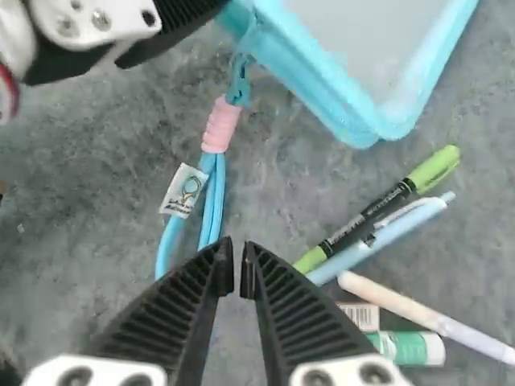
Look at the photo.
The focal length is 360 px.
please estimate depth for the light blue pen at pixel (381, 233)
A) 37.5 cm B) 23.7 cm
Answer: B
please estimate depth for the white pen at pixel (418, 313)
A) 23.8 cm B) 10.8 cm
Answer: A
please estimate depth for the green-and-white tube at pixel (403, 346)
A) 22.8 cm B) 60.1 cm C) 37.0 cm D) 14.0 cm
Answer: A
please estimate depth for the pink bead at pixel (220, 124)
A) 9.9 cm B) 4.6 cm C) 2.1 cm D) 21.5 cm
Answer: D
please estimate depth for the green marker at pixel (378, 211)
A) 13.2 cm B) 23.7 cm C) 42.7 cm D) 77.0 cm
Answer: B
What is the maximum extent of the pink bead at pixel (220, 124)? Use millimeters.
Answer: 31 mm
